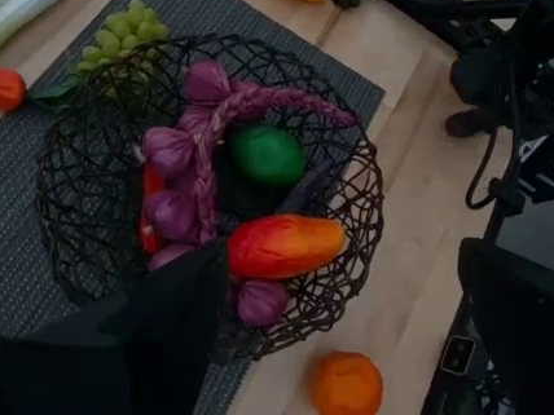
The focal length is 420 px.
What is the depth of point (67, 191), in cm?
40.8
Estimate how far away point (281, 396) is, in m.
0.447
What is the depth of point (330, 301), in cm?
39.5
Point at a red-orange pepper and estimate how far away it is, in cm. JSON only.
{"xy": [285, 246], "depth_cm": 38.5}
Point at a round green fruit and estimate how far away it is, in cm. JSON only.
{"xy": [267, 154], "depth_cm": 43.7}
